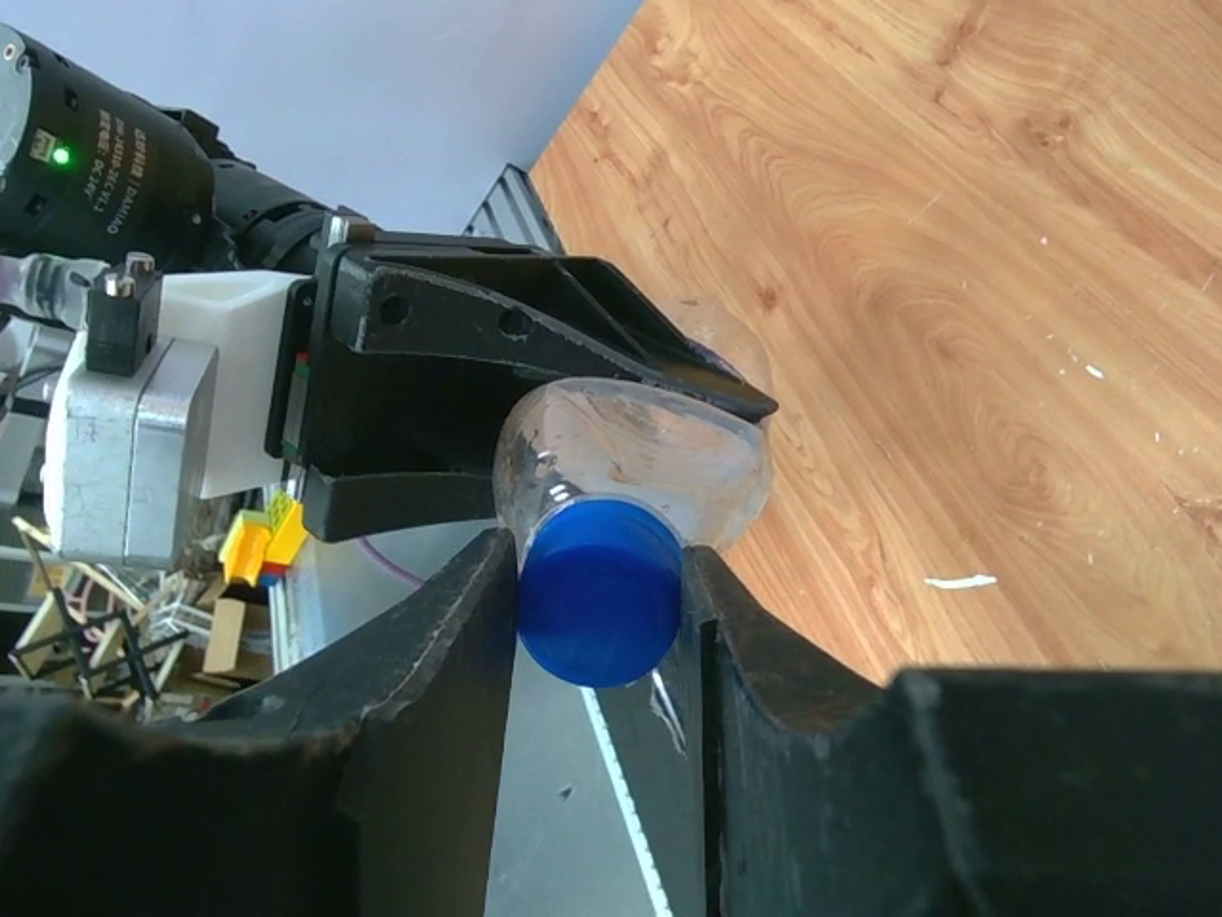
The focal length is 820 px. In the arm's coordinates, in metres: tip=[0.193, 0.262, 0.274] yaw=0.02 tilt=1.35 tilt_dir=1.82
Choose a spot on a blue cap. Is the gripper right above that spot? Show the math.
Blue cap: at (596, 597)
Spot straight below the gripper: (598, 552)
Gap right in the picture ≈ 0.011 m
Gap up in the picture ≈ -0.010 m
Picture right, in the arm's axes = (cos(yaw), sin(yaw)) = (cos(0.02), sin(0.02)) = (1.000, 0.020)
Picture up, in the arm's axes = (-sin(yaw), cos(yaw)) = (-0.020, 1.000)
Move = gap right * picture right + gap up * picture up = 0.011 * (1.000, 0.020) + (-0.010) * (-0.020, 1.000) = (0.011, -0.010) m
Target = tip + move = (0.193, 0.262) + (0.011, -0.010) = (0.204, 0.252) m
Distance to move = sqrt(0.011^2 + (-0.010)^2) = 0.015 m
Lined up (within 0.02 m)? 0.015 < 0.02, so yes
